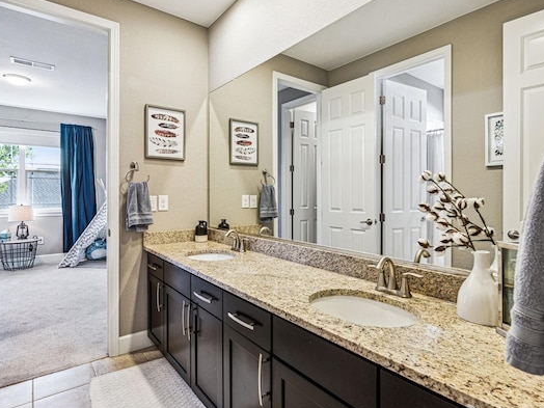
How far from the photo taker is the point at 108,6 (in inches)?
96.5

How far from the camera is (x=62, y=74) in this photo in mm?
4191

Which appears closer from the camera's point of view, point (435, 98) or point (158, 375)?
point (435, 98)

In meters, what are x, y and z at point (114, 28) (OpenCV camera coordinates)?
(-1.17, -1.30, 2.46)

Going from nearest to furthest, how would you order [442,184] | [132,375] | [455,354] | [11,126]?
[455,354], [442,184], [132,375], [11,126]

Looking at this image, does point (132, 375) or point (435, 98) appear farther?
point (132, 375)

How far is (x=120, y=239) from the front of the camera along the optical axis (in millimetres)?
2514

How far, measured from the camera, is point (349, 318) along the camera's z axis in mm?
1330

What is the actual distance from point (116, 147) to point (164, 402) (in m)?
1.76

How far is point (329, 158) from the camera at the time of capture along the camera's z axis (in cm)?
187

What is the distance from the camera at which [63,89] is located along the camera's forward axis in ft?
15.8

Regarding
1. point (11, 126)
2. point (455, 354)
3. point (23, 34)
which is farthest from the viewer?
point (11, 126)

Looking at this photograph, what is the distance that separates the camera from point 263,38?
7.46 ft

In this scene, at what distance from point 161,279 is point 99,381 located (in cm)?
73

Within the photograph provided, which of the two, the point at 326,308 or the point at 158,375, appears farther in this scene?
the point at 158,375

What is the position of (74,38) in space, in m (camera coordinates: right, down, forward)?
(-1.95, -1.63, 3.27)

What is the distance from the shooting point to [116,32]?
8.11 ft

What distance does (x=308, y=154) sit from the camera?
79.4 inches

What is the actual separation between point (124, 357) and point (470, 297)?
94.9 inches

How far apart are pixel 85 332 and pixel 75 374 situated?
2.44ft

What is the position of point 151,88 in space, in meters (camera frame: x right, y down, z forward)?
(-0.97, -0.92, 2.64)

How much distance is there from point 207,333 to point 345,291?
0.79 metres

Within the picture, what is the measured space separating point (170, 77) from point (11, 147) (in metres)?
4.93
